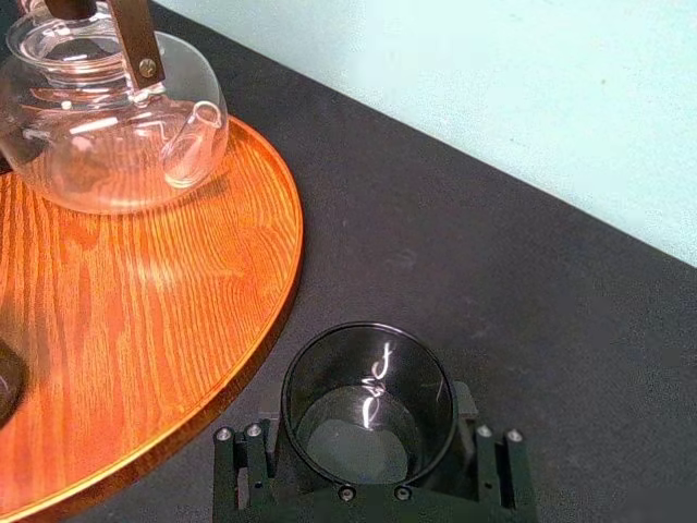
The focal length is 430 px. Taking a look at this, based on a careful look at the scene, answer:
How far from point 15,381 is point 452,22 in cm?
35.0

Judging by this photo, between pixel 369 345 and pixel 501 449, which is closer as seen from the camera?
pixel 501 449

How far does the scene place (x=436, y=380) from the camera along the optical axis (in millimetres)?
178

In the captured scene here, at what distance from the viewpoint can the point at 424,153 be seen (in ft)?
1.182

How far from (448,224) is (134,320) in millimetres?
210

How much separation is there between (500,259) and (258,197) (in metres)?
0.173

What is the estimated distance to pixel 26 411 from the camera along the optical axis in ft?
0.666

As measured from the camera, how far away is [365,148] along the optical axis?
36.1 centimetres

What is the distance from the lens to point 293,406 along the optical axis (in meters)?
0.180

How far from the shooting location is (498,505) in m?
0.134

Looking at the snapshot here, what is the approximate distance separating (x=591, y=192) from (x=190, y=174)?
0.283m

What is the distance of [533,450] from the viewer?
0.678ft

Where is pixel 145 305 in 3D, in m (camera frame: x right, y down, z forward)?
(-0.118, 0.021, 0.245)

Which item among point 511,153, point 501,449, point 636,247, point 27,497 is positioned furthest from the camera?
point 511,153

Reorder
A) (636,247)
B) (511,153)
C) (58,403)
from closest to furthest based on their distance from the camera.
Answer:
1. (58,403)
2. (636,247)
3. (511,153)

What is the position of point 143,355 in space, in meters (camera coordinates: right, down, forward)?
(-0.109, 0.046, 0.225)

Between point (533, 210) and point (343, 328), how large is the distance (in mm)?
207

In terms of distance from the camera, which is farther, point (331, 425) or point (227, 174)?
point (227, 174)

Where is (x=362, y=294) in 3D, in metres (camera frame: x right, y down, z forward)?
(0.007, 0.016, 0.262)

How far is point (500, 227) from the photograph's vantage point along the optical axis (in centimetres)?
30.6

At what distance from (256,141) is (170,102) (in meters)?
0.090

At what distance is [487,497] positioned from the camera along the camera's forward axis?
0.453 ft

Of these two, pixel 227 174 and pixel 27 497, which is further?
pixel 227 174
